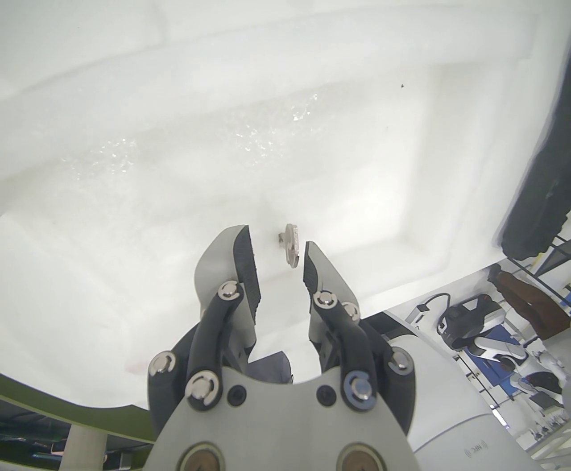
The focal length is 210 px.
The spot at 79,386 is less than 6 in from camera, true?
No
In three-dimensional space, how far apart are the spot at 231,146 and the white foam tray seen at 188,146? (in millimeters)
~23 mm
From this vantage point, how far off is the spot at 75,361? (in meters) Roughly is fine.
~0.19 m
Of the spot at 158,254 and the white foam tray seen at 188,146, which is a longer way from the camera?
The spot at 158,254
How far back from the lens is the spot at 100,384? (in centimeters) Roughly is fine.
~22 cm
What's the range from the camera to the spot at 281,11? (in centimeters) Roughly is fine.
~9 cm
